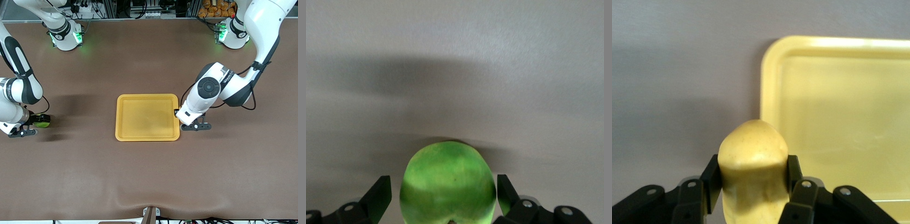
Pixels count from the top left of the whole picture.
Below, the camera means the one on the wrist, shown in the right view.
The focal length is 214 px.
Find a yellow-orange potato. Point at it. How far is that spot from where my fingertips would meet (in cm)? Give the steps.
Where the fingertips would meet: pixel (755, 175), depth ≈ 16.4 cm
Yellow-orange potato: pixel (753, 148), depth ≈ 12.7 cm
Forward = object depth - fingertip depth = 12.7 - 16.4 = -3.7 cm
Right of the fingertips ≈ 0.1 cm
Down from the fingertips ≈ -3.0 cm
Distance = √(forward² + right² + down²) = √((-3.7)² + 0.1² + (-3.0)²) = 4.8 cm
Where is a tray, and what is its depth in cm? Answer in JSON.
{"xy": [855, 48], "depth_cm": 24.1}
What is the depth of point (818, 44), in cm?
23.8
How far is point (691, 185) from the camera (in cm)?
11.4
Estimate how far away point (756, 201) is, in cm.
12.4
